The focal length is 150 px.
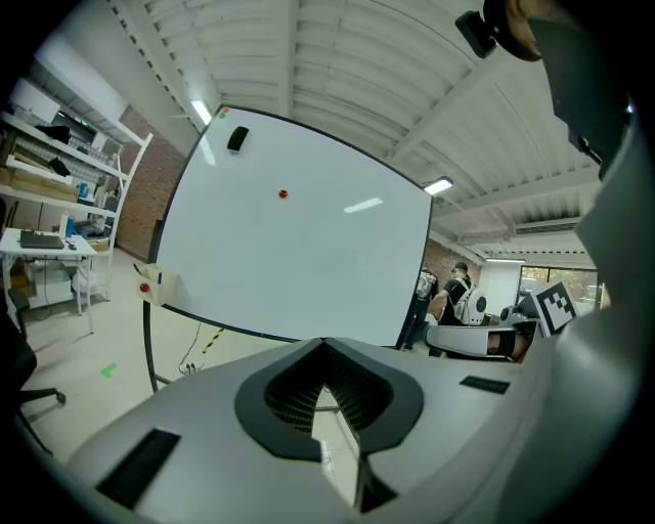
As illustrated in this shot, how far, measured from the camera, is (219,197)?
0.481 m

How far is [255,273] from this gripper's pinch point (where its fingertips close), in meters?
0.506

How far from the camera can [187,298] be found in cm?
46.4

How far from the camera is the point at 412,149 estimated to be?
171.2 cm

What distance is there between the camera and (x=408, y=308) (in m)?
0.772

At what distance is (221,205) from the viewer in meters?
0.486

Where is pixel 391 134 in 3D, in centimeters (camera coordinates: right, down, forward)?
(85.0, -165.8, 162.0)

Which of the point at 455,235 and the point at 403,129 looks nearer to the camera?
the point at 403,129

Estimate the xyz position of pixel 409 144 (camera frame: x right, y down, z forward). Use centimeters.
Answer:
(102.3, -142.5, 151.2)

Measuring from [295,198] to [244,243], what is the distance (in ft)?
0.837

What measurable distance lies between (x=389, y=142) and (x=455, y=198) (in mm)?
1762

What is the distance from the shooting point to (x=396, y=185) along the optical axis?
0.698 meters

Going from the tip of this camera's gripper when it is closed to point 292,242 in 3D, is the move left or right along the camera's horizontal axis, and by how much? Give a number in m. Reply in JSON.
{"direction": "left", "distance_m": 0.139}

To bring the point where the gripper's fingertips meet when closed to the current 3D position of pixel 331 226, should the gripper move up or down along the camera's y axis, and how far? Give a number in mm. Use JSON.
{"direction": "up", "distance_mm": 187}

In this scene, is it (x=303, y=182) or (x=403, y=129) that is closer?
(x=303, y=182)

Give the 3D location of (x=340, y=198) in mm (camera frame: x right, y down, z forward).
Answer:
(55, -258, 616)

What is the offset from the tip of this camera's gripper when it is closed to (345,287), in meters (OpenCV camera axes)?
(0.070, 0.062, 0.537)

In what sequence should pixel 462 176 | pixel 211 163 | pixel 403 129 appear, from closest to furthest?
pixel 211 163, pixel 403 129, pixel 462 176

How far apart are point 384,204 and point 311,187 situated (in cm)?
34.7

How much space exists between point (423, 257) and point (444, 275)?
13.311ft

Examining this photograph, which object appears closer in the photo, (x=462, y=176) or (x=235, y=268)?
(x=235, y=268)

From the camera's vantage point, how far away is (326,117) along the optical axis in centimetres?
160.6

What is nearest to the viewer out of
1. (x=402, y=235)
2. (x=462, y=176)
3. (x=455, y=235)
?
(x=402, y=235)

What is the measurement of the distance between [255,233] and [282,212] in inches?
5.10

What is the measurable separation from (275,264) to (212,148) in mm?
543

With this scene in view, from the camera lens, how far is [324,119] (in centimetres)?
164.8

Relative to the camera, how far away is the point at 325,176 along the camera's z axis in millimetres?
593
